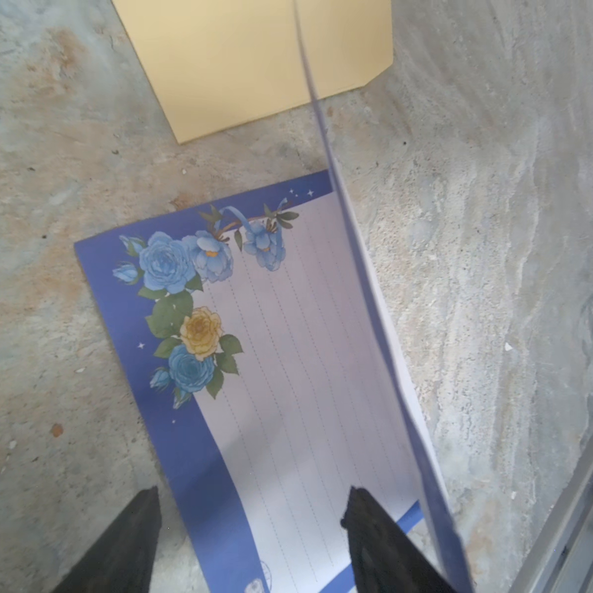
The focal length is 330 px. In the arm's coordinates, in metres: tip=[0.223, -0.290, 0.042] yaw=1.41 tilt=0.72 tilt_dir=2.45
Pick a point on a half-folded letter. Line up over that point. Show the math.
Half-folded letter: at (282, 384)
Going straight down, the gripper lands at: (212, 471)
Error right in the image ≈ 0.031 m
Error up in the image ≈ 0.029 m
Image right, in the arm's axes = (cos(yaw), sin(yaw)) = (cos(1.41), sin(1.41)) = (0.160, 0.987)
Image up, in the arm's axes = (-sin(yaw), cos(yaw)) = (-0.987, 0.160)
Move = error right × image right + error up × image up = 0.031 × (0.160, 0.987) + 0.029 × (-0.987, 0.160) = (-0.024, 0.035) m
Goal = tip + move = (0.223, -0.290) + (-0.024, 0.035) = (0.199, -0.255) m
Distance to move = √((-0.024)² + 0.035²) = 0.042 m
Lined up already (within 0.02 m)? 0.042 ≥ 0.02, so no
